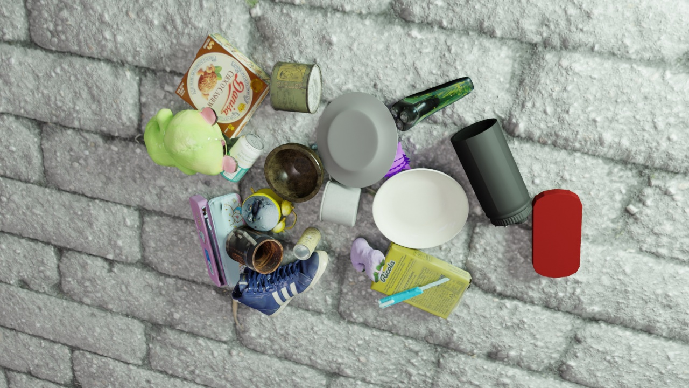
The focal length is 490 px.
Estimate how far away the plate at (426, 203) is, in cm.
95.7
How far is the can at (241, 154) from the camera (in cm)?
100.6
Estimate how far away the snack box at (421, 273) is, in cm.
102.7
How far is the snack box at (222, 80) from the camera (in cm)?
96.2
